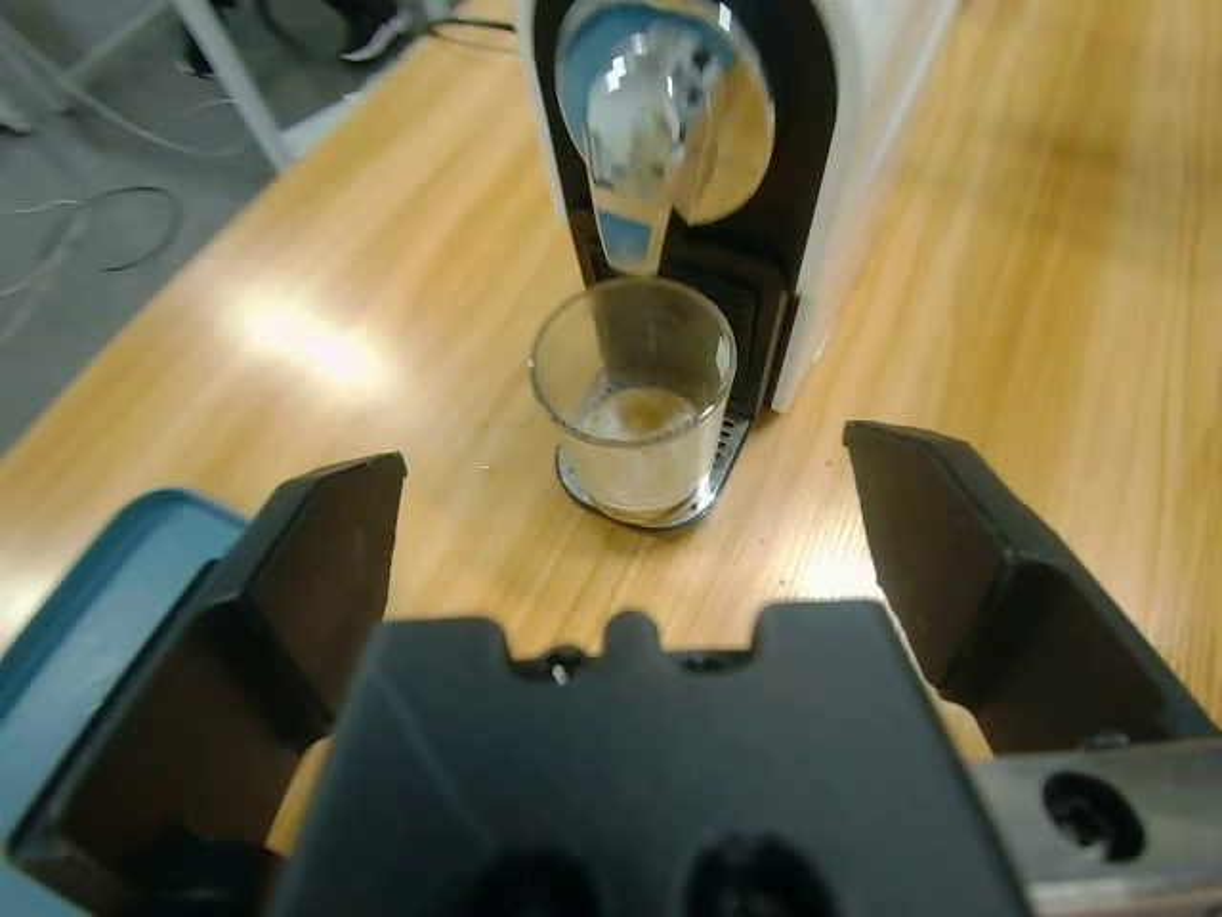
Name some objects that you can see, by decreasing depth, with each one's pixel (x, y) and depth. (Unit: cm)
1. blue tray: [67, 660], 27.8 cm
2. white coffee machine: [734, 151], 15.1 cm

